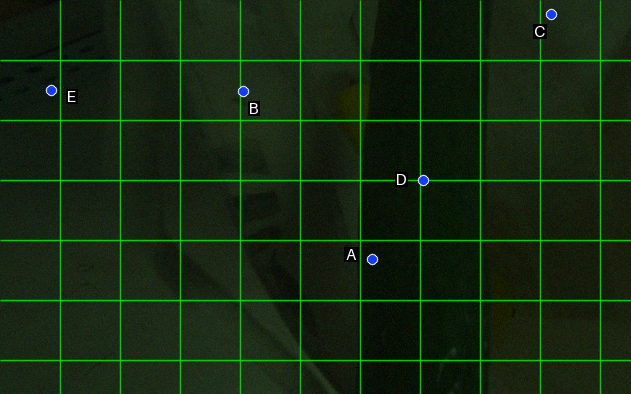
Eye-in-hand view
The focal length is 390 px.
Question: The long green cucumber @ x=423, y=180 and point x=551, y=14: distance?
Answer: 0.167 m

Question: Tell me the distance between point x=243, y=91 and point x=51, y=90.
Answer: 0.249 m

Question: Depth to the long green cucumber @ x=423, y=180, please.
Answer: 0.074 m

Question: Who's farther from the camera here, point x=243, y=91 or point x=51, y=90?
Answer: point x=51, y=90

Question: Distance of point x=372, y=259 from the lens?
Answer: 0.077 m

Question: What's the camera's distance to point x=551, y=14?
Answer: 0.180 m

